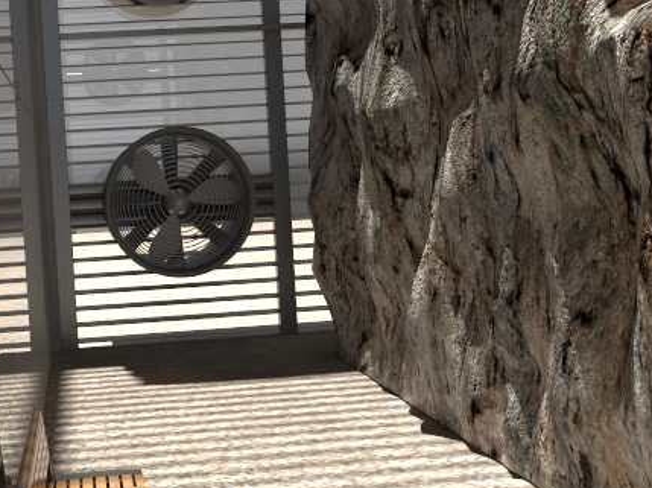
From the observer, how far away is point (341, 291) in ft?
42.4

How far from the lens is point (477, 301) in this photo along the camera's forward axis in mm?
8883

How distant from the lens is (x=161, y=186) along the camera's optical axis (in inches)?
578

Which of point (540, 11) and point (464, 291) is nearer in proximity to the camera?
point (540, 11)

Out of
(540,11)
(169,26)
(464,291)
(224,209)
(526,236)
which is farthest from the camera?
(169,26)

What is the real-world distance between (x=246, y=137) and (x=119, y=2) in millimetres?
2156

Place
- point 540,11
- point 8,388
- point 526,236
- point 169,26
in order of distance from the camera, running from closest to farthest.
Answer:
point 8,388, point 540,11, point 526,236, point 169,26

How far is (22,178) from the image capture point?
912 cm

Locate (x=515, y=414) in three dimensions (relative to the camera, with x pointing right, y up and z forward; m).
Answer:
(1.11, -1.00, 8.07)

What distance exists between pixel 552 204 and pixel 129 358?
25.7 ft

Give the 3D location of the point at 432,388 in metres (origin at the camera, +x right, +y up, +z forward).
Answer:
(0.75, -1.02, 9.62)

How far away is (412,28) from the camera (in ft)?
32.2

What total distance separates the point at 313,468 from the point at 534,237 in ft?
6.78

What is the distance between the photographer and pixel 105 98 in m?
15.2

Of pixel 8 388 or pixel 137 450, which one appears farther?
pixel 137 450

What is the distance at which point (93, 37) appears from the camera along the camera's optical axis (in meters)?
15.1

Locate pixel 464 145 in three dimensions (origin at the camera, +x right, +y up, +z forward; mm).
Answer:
(889, 639, 8784)

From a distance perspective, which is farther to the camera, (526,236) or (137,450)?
(137,450)

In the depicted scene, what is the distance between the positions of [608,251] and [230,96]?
9.49 m

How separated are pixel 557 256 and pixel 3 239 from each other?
287 centimetres

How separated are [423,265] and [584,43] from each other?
3430mm

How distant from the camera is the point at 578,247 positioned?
22.8ft

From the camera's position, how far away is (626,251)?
21.5 feet
